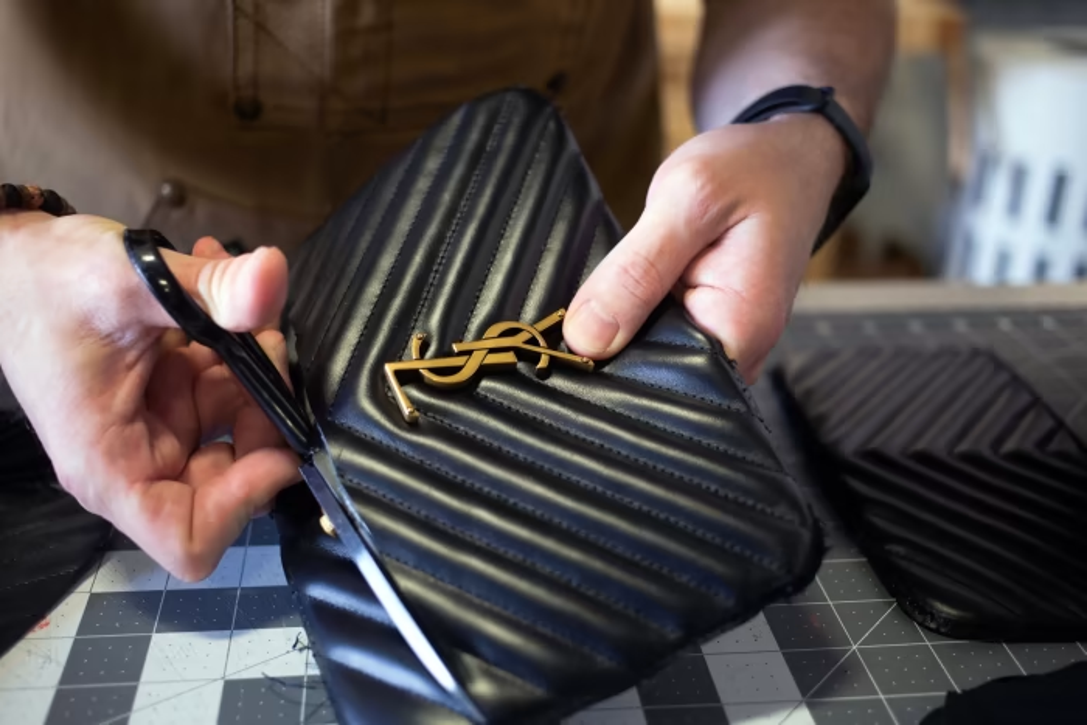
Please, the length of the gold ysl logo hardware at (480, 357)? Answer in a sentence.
Lengthwise, the gold ysl logo hardware at (480, 357) comes in at around 6.7 centimetres.
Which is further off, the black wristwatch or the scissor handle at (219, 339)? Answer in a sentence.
Of the two, the black wristwatch and the scissor handle at (219, 339), the farther is the black wristwatch.
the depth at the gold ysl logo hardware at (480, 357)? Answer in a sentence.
The camera depth at the gold ysl logo hardware at (480, 357) is 49.7 centimetres.
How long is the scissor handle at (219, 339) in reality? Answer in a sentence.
Lengthwise, the scissor handle at (219, 339) comes in at around 8.9 centimetres.
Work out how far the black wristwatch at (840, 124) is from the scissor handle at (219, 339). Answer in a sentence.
The vector from the black wristwatch at (840, 124) to the scissor handle at (219, 339) has a length of 27.4 centimetres.
